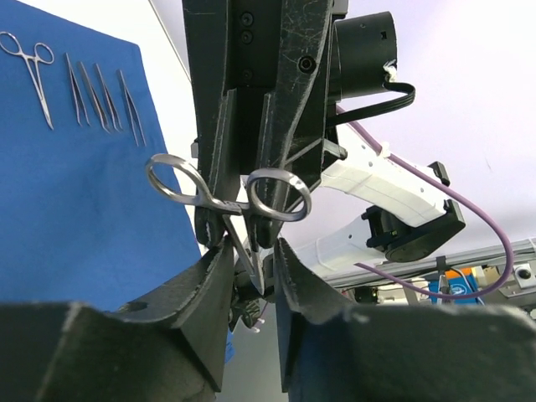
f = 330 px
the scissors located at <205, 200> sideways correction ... 1.7cm to the left
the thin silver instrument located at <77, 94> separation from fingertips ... 44.7cm
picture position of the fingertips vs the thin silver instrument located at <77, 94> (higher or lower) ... lower
